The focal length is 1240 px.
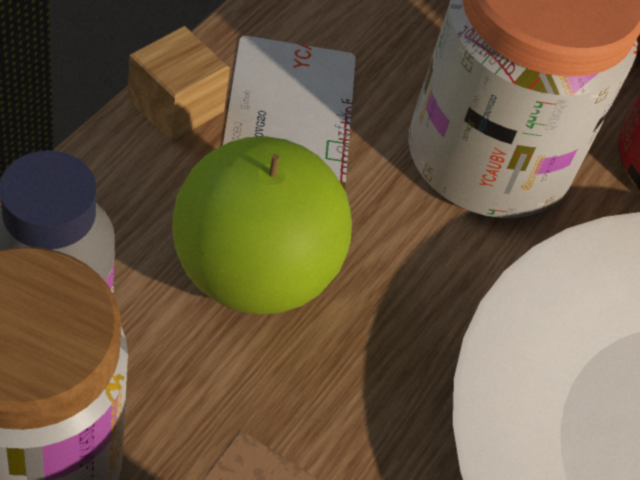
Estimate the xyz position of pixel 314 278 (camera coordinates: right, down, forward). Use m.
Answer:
(-0.002, 0.014, 0.450)

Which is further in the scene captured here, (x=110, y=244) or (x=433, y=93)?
(x=433, y=93)

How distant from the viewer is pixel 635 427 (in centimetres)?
47.5

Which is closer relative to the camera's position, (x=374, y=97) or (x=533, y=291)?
(x=533, y=291)

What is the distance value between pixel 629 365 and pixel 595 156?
0.111 meters

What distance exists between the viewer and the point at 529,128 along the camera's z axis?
47.6 centimetres

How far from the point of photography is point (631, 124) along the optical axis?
54.5 cm

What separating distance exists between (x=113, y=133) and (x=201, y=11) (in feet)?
3.962

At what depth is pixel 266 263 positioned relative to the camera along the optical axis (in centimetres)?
43.9

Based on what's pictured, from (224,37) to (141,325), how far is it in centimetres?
15.9

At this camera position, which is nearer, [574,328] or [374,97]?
[574,328]

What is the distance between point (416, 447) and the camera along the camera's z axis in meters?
0.460

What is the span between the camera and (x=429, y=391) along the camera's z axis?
475 millimetres

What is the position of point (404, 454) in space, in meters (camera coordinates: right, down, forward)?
(0.031, 0.079, 0.457)

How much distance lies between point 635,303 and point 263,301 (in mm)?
159

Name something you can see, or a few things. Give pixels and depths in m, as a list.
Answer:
- cube (177,83): 0.507 m

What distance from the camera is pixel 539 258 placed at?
0.494 meters

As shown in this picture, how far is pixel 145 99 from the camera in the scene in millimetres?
523
